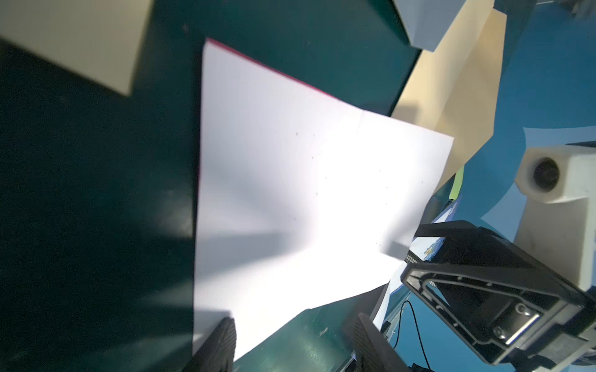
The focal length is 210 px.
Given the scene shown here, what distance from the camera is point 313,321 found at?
0.527ft

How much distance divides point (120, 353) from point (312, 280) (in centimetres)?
9.6

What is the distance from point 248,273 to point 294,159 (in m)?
0.051

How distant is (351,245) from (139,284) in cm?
12.0

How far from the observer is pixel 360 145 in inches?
4.33

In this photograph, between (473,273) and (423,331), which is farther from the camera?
(423,331)

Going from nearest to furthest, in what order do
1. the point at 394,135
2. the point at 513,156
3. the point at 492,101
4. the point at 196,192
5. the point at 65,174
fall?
the point at 65,174, the point at 196,192, the point at 394,135, the point at 492,101, the point at 513,156

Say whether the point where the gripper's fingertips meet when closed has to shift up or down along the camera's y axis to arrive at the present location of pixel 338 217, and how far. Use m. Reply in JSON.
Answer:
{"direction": "up", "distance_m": 0.040}

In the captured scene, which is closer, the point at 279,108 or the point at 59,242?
the point at 59,242

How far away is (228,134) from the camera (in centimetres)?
6.3

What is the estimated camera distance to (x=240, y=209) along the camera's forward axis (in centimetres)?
7.7

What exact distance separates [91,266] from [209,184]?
0.110 ft

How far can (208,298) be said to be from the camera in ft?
0.267

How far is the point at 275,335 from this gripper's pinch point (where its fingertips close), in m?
0.047

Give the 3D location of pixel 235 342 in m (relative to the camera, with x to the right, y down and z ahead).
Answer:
(-0.026, 0.059, 0.092)

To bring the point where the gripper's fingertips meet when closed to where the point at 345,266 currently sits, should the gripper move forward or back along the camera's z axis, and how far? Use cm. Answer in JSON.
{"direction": "forward", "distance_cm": 5.8}

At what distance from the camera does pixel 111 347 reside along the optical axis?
0.062 meters

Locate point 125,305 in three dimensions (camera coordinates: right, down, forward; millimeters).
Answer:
(-49, 29, 60)

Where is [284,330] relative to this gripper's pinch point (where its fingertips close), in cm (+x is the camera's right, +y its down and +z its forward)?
(-0.7, 3.0, 4.1)

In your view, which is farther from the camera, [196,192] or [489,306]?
[489,306]

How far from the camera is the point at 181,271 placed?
0.226 ft

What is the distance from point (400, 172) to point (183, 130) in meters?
0.136

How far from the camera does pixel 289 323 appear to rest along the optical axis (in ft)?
0.450

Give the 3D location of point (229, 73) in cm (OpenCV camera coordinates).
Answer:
(-1.8, -3.2, 5.7)

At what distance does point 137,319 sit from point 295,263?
7.0cm

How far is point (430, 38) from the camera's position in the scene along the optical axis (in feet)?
0.390

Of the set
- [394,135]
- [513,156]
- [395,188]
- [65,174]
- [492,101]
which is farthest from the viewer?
[513,156]
